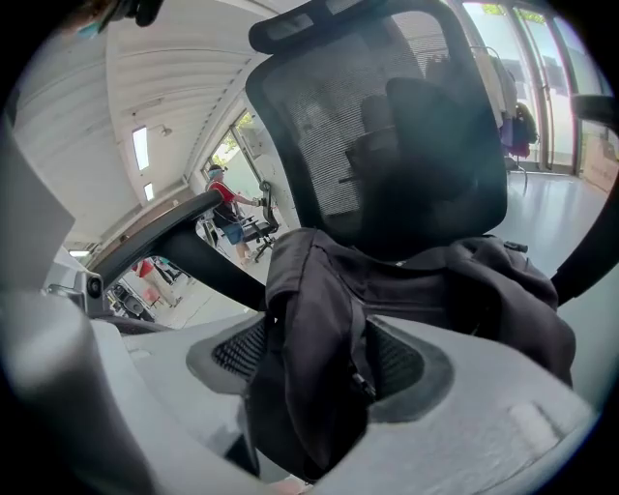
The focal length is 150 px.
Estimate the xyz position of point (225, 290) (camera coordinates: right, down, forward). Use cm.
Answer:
(-15.2, 8.2, 22.6)

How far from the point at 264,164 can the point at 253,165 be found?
126.9 centimetres

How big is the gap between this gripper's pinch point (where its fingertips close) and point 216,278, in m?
0.19

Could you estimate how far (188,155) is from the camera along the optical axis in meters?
2.99

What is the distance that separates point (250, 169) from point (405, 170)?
11.593 feet

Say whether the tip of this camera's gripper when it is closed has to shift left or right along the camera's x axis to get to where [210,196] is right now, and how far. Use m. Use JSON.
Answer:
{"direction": "left", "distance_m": 0.153}

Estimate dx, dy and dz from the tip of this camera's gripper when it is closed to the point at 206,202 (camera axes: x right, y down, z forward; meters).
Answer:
(-0.154, -0.114, 0.081)

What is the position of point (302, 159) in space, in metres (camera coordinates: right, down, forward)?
(-0.025, -0.187, 0.299)

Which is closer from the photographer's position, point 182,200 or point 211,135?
point 211,135

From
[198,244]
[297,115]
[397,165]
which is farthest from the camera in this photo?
[297,115]

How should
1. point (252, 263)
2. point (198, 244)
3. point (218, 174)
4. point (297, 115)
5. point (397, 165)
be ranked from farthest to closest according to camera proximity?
point (252, 263), point (218, 174), point (297, 115), point (397, 165), point (198, 244)

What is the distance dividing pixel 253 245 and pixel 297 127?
96.65 inches

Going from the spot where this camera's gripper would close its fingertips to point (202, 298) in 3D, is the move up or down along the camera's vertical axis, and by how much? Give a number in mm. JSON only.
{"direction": "down", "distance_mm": 881}

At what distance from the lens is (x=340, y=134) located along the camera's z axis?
244 millimetres

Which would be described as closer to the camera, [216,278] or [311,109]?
[216,278]

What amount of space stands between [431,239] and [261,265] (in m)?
2.17

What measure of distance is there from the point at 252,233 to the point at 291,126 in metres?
1.96

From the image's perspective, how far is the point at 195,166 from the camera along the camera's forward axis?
11.621 feet

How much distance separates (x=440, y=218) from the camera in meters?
0.23

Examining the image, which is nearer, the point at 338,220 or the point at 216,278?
the point at 216,278

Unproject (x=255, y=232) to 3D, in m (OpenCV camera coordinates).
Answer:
(-0.842, -0.155, 2.052)

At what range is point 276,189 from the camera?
2.14 meters

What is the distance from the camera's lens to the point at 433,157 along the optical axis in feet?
0.62

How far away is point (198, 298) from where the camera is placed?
82.72 inches

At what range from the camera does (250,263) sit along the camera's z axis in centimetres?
228.4

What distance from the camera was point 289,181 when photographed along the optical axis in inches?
12.66

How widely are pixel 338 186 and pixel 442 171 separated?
20.1 centimetres
